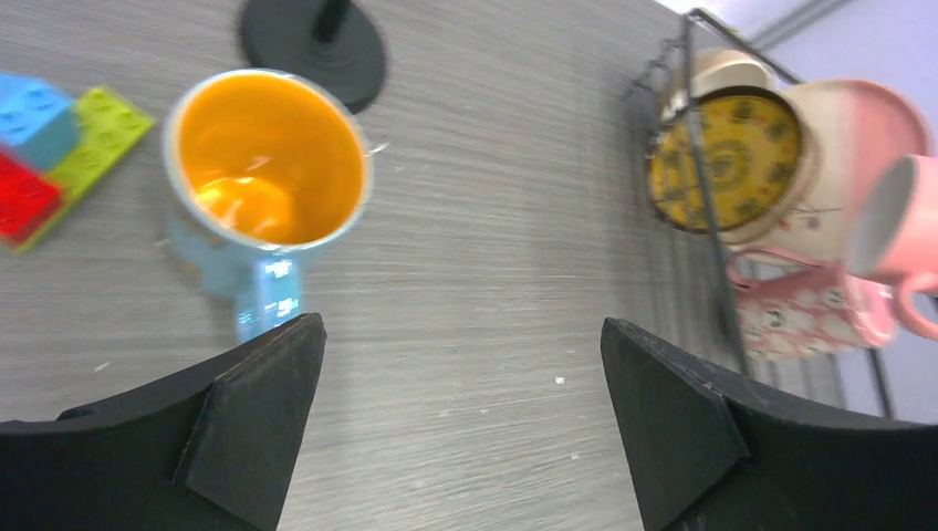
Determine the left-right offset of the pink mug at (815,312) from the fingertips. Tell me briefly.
About 333 mm to the right, I think.
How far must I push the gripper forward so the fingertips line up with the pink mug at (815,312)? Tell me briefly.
Looks like 172 mm.
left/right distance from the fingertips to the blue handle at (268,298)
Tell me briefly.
It comes to 82 mm to the left.
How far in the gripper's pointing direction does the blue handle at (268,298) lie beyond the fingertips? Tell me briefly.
39 mm along the approach axis.
